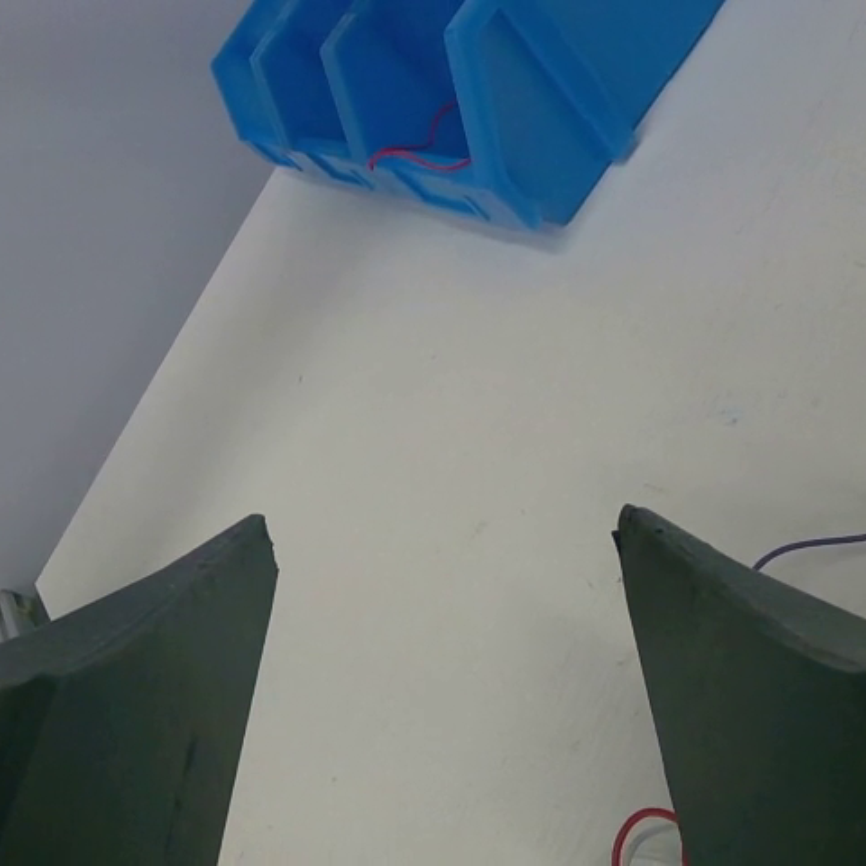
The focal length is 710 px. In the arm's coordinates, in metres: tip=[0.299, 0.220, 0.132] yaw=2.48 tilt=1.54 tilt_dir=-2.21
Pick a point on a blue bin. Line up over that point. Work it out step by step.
Blue bin: at (482, 109)
Going straight down, the gripper lands at: (701, 671)
Error right in the picture: about -0.005 m
Error up in the picture: about 0.218 m
Picture right, in the arm's axes = (cos(yaw), sin(yaw)) = (cos(2.48), sin(2.48)) = (-0.789, 0.614)
Picture up, in the arm's axes = (-sin(yaw), cos(yaw)) = (-0.614, -0.789)
Move = error right * picture right + error up * picture up = -0.005 * (-0.789, 0.614) + 0.218 * (-0.614, -0.789) = (-0.130, -0.175) m
Target = tip + move = (0.299, 0.220) + (-0.130, -0.175) = (0.169, 0.045) m
Distance to move = sqrt((-0.130)^2 + (-0.175)^2) = 0.218 m
Lined up before moving (within 0.02 m)? 0.218 >= 0.02, so no
